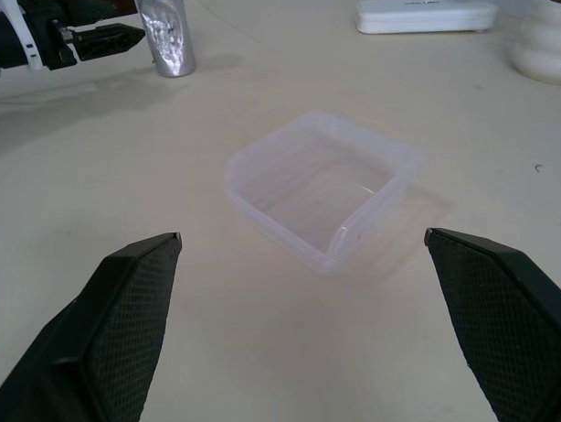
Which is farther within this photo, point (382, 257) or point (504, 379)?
point (382, 257)

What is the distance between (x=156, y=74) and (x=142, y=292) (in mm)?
502

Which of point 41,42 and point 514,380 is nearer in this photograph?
point 514,380

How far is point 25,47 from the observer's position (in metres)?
0.348

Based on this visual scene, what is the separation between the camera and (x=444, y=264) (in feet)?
0.309

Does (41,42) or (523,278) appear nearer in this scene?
(523,278)

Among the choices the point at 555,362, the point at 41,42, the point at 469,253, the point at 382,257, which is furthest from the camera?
the point at 41,42

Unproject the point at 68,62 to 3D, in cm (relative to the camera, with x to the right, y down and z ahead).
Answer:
(-22.3, -15.6, 37.6)

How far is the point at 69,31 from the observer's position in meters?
0.363

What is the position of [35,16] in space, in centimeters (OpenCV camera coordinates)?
(-23.5, -18.6, 34.2)

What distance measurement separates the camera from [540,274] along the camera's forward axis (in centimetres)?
6.9

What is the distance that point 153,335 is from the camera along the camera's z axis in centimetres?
7.9

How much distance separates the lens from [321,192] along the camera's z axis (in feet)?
1.002

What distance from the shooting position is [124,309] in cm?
6.6

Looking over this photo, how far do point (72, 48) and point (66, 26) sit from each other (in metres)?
0.025

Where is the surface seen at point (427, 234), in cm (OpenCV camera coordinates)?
(4.3, 0.7, 10.6)

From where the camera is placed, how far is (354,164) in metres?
0.326

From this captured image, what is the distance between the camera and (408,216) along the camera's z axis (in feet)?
0.942

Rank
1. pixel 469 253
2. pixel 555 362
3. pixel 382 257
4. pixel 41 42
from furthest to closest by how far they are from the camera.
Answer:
pixel 41 42
pixel 382 257
pixel 469 253
pixel 555 362

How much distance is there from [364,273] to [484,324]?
169mm

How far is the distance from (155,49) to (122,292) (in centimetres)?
45.2

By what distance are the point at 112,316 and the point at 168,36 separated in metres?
0.454
